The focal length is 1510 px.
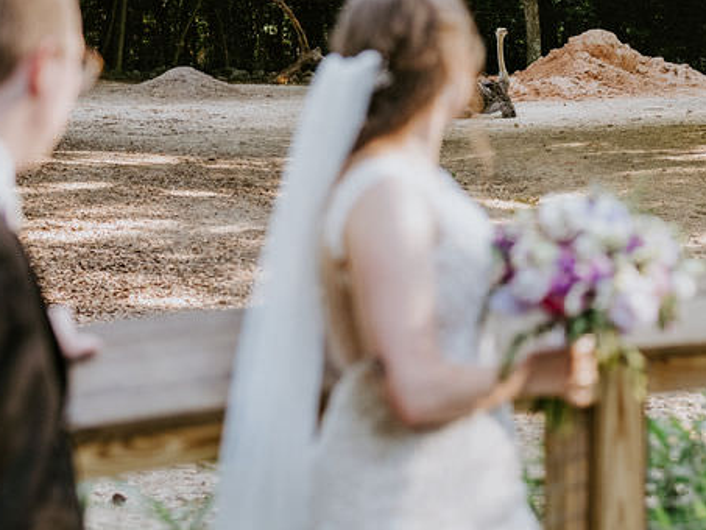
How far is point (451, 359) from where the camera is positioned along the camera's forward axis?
6.99 feet

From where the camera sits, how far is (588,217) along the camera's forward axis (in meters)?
2.05

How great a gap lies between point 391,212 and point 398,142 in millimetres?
140

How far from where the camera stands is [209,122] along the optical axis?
1888cm

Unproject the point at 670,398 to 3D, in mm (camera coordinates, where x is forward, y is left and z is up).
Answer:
(6904, -1466, -616)

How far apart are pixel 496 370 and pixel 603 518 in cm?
58

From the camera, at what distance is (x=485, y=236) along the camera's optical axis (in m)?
2.13

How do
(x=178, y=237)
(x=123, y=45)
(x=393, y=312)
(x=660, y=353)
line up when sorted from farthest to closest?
(x=123, y=45) → (x=178, y=237) → (x=660, y=353) → (x=393, y=312)

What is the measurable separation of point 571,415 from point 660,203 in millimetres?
9959

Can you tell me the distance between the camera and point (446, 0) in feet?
6.95

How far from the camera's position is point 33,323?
1.75 metres

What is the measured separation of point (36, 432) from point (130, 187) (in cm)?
1124

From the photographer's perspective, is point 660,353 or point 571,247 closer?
point 571,247

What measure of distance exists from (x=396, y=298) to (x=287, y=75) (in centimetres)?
2573

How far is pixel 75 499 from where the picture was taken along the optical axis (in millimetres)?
1867

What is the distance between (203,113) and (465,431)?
726 inches

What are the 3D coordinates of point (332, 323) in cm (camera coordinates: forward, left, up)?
(219, 3, -8)

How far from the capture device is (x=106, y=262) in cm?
1013

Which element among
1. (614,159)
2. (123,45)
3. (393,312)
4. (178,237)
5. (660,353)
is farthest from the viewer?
(123,45)

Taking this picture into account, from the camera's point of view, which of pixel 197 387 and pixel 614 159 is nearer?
pixel 197 387

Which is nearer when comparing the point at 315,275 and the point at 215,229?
the point at 315,275

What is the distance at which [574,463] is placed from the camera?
253cm

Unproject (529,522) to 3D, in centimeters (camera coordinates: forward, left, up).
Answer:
(226, -26, -39)
